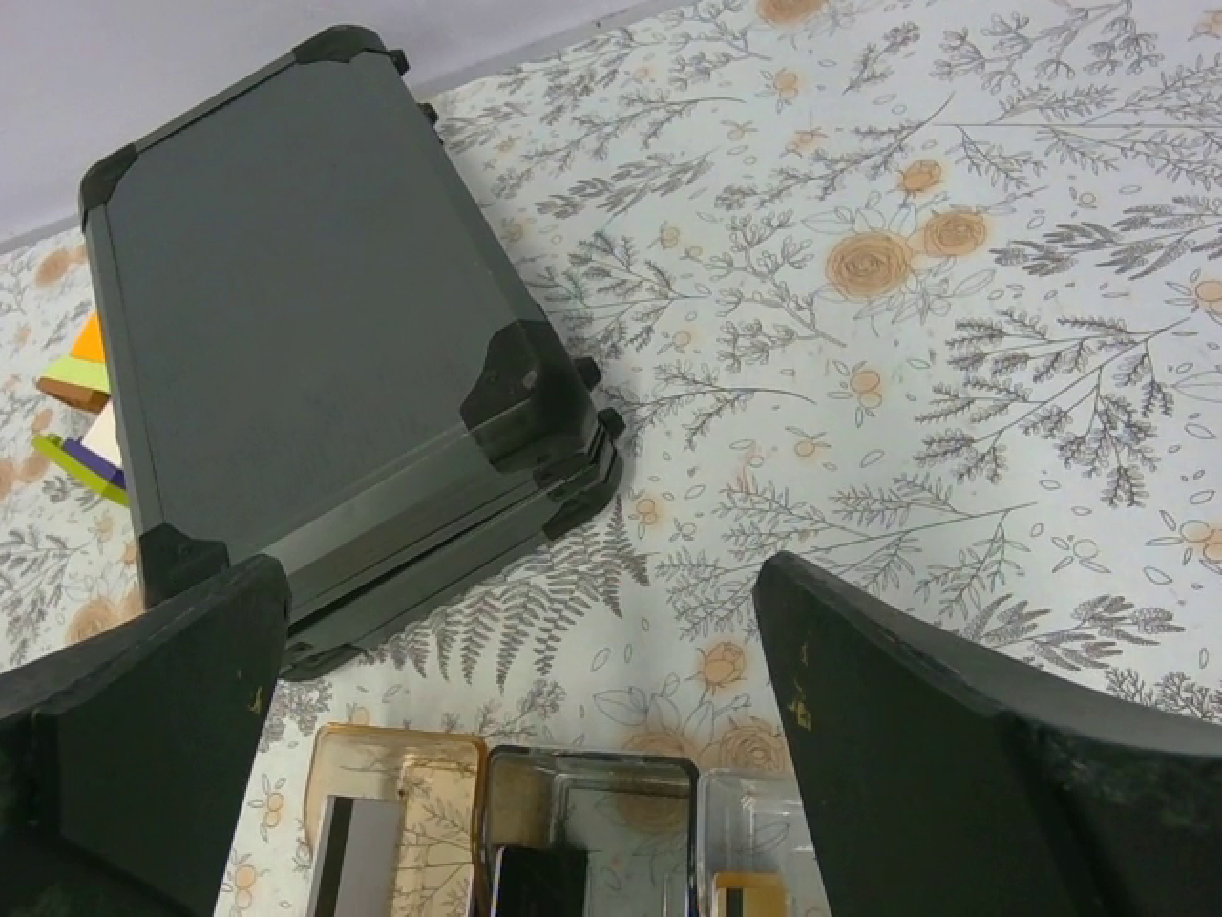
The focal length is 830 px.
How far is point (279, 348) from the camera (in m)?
0.387
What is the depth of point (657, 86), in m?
0.509
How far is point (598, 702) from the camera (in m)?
0.373
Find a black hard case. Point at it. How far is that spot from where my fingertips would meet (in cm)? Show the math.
Where the fingertips would meet: at (520, 569), depth ≈ 14.9 cm
Black hard case: at (352, 390), depth ≈ 36.1 cm
Forward = object depth − fingertip depth = 36.1 − 14.9 = 21.2 cm
Right of the fingertips ≈ -7.5 cm
Down from the fingertips ≈ -5.2 cm
Straight-line distance = √(forward² + right² + down²) = √(21.2² + (-7.5)² + (-5.2)²) = 23.1 cm
